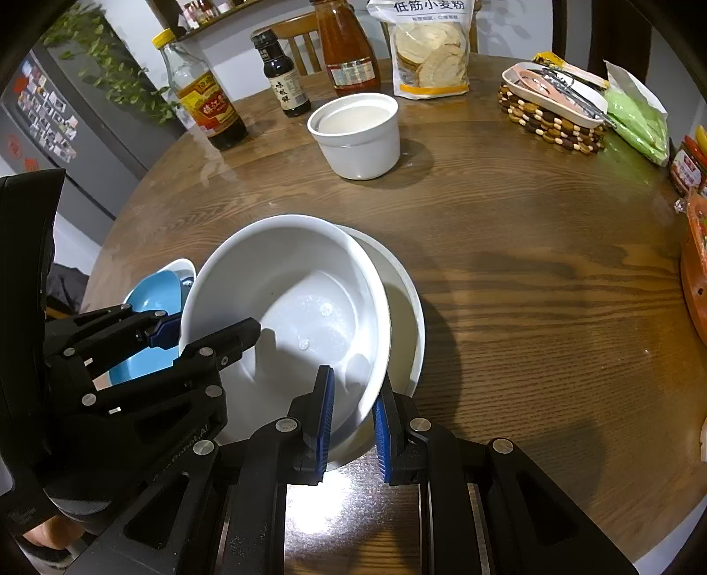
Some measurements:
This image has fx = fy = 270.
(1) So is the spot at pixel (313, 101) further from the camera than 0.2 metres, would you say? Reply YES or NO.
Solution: YES
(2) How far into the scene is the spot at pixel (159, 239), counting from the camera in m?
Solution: 0.306 metres
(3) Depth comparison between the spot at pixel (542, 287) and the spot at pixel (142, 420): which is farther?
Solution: the spot at pixel (542, 287)
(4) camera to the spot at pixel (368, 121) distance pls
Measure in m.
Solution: 0.225 metres
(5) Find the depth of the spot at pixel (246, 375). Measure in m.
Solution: 0.159 metres
